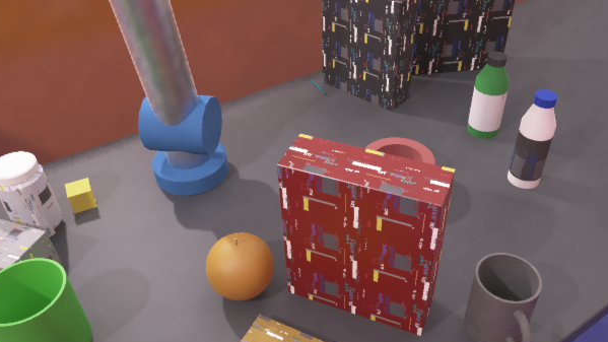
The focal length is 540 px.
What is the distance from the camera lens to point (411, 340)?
63.0cm

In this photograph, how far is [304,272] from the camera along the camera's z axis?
0.653m

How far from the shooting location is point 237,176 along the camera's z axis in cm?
87.5

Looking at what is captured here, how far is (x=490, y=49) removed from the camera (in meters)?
1.082

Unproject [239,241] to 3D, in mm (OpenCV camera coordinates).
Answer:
(-78, 85, 660)

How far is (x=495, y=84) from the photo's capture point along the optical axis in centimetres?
86.0

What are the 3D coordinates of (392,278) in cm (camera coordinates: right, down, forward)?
(9.7, 11.8, 59.3)

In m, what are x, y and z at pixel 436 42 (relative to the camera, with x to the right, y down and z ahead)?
(0.265, -0.256, 1.059)

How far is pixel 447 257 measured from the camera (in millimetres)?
725

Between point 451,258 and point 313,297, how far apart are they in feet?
0.644

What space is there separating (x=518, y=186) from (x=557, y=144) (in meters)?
0.146

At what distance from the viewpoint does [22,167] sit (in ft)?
2.357

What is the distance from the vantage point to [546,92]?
29.43 inches

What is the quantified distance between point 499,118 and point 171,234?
22.33 inches

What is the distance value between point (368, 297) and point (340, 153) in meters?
0.181

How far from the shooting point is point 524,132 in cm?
77.3
